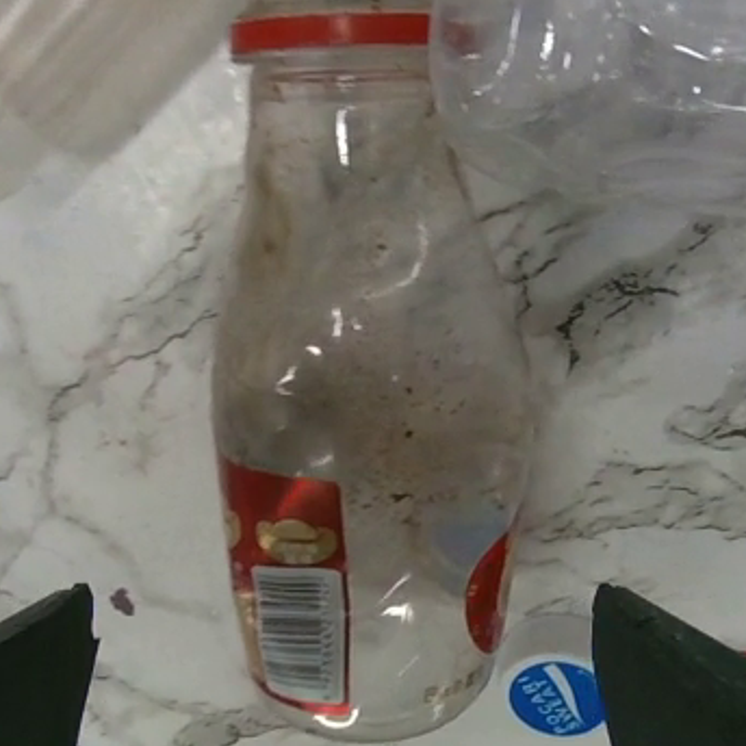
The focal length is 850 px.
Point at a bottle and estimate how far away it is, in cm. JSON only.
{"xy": [374, 406], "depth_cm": 14.6}
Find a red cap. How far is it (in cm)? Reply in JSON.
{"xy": [291, 29], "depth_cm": 12.5}
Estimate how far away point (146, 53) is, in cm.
17.0
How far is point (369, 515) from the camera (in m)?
0.155
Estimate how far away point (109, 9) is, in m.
0.142
